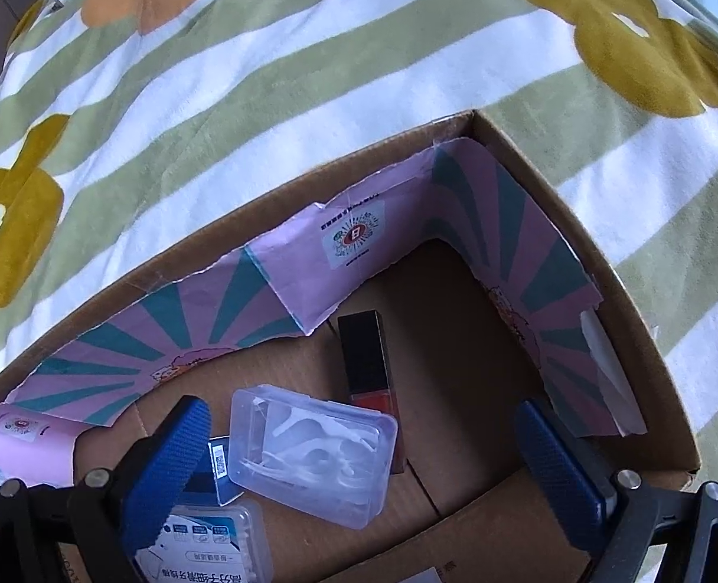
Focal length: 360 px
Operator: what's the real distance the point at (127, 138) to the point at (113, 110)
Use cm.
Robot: 7.1 centimeters
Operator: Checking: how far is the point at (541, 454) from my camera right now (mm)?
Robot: 85 millimeters
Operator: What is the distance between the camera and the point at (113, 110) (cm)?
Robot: 26.1 centimeters
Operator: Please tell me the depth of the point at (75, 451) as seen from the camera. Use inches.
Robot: 7.0 inches
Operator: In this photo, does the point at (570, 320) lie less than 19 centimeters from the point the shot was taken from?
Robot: Yes
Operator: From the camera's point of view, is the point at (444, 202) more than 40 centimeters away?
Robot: No
